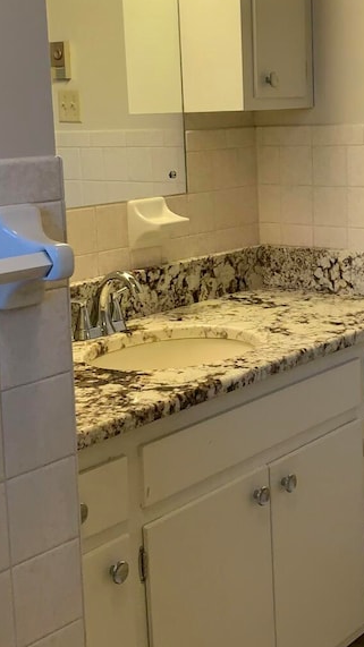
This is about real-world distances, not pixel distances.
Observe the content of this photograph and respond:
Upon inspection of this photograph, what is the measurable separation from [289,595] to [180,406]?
2.03 feet

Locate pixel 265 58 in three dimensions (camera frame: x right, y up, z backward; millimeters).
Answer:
(210, 664, -2362)

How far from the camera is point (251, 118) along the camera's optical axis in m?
2.68

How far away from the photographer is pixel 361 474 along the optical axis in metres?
2.26

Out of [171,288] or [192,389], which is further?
[171,288]

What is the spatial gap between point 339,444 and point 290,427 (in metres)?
0.21

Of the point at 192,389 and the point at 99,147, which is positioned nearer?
the point at 192,389

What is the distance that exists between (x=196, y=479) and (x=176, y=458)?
81 mm

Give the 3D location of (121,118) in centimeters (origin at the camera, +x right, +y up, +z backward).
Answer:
(-14, 48, -221)

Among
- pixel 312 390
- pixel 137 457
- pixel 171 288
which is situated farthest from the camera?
pixel 171 288

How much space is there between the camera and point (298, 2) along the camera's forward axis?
2.44 meters

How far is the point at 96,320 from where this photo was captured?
218 centimetres

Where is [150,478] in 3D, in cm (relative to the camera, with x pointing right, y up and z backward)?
(-5, -27, -171)

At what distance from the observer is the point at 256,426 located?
6.35 feet

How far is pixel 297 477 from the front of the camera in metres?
2.06

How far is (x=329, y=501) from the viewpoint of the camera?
2.17 meters

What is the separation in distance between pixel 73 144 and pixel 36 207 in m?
0.94

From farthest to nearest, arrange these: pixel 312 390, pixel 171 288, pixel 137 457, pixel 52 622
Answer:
pixel 171 288, pixel 312 390, pixel 137 457, pixel 52 622

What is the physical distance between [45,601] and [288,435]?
0.87m

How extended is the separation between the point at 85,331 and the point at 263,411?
0.46 m

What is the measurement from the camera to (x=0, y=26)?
3.68 feet

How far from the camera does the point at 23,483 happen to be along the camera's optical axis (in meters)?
1.21

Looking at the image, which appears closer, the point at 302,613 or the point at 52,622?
the point at 52,622
